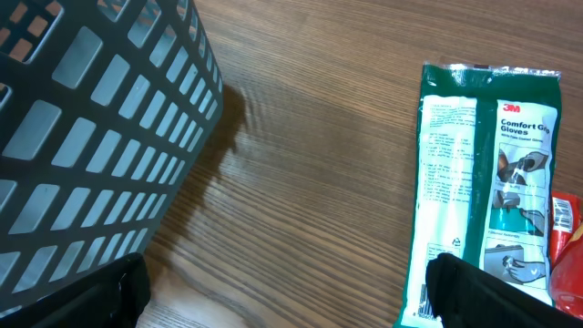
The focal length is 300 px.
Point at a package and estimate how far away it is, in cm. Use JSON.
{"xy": [488, 114], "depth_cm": 30.1}
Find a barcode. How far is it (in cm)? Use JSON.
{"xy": [561, 206], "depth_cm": 28.4}
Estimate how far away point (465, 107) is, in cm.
30.7
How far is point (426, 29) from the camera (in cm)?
34.6
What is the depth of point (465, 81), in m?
0.319
